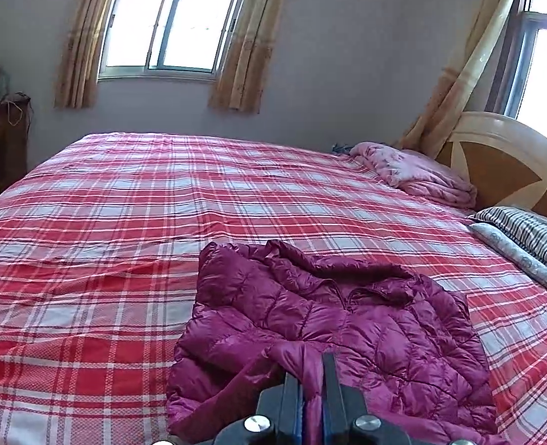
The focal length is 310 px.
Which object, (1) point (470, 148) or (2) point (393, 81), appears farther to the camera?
(2) point (393, 81)

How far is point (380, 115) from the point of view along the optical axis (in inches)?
93.79

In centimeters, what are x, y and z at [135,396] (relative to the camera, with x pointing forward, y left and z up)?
(23.9, 13.7, -15.6)

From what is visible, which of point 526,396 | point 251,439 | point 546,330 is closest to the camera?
point 251,439

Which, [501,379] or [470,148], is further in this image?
[470,148]

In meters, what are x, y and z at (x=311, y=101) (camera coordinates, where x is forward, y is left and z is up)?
(2.378, -0.284, 0.999)

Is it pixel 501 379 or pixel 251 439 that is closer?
pixel 251 439

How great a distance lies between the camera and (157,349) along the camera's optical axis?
0.300m

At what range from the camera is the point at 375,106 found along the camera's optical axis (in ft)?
8.118

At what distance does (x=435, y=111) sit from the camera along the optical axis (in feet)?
5.230

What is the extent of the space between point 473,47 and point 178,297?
6.175 ft

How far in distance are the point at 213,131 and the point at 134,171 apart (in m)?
1.580

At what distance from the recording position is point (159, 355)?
0.962 ft

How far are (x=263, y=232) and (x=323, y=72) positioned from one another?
213.1 centimetres

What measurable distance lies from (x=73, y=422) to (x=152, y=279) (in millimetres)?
238

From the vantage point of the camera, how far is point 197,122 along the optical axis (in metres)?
2.269

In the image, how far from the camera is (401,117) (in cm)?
211.0

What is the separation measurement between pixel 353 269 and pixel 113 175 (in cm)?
70.8

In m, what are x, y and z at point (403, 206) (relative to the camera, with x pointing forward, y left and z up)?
(1.040, -0.462, 0.070)

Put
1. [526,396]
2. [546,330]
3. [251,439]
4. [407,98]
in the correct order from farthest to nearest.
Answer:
[407,98], [546,330], [526,396], [251,439]

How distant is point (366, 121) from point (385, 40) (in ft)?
2.608

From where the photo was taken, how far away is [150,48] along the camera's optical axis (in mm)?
1984

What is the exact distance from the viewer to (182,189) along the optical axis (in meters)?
0.758
